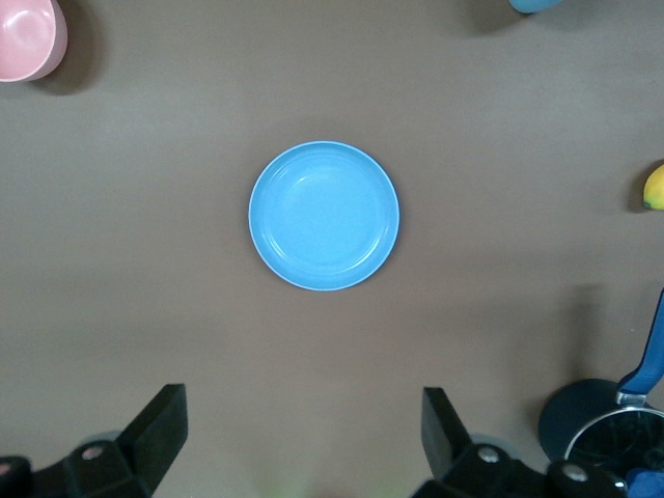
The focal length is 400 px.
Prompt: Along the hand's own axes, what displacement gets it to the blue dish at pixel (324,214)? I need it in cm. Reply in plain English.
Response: I'd say 0.0 cm right, 6.4 cm up and 39.3 cm forward.

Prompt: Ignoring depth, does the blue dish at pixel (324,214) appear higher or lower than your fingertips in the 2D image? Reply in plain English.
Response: In the 2D image, the blue dish at pixel (324,214) appears higher than the fingertips.

